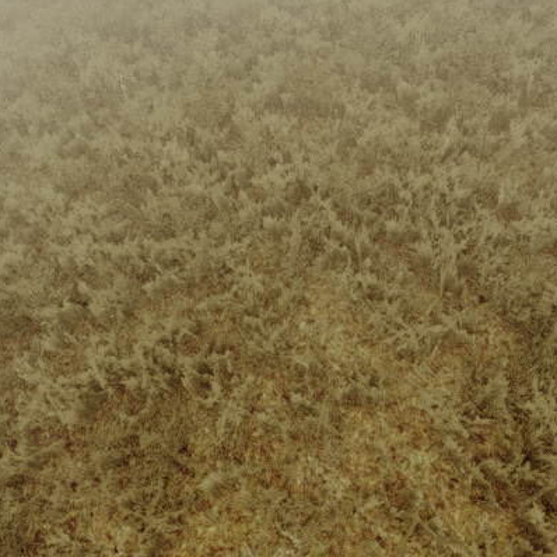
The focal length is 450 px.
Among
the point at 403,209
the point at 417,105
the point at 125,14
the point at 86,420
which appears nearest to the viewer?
the point at 86,420

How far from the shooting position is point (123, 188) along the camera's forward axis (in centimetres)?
515

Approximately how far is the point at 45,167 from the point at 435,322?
5.38 m

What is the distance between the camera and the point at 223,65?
6421mm

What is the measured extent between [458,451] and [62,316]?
377cm

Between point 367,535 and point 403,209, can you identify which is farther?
point 403,209

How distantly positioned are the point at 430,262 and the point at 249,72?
3.86 m

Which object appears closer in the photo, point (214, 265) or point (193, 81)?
point (214, 265)

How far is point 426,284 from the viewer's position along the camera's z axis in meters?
4.48

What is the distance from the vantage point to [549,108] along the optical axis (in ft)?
17.1

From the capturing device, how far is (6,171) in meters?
6.06

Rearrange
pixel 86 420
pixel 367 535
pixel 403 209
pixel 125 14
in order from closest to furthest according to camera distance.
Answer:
pixel 367 535
pixel 86 420
pixel 403 209
pixel 125 14

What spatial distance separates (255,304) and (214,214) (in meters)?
1.40

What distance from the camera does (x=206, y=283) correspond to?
476cm

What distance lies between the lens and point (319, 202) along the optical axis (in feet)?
15.5

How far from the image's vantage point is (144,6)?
7846 mm

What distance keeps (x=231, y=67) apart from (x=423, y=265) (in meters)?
4.19

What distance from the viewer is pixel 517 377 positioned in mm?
3582

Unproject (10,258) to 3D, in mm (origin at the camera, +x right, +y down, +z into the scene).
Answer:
(-2848, -226, 4651)

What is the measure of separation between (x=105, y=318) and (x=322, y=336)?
2.18 m

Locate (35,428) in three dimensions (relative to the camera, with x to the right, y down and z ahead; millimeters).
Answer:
(-2199, 1347, 4053)

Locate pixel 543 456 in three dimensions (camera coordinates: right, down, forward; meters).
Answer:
(1.91, 1.28, 3.39)

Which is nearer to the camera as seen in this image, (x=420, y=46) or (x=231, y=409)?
(x=231, y=409)
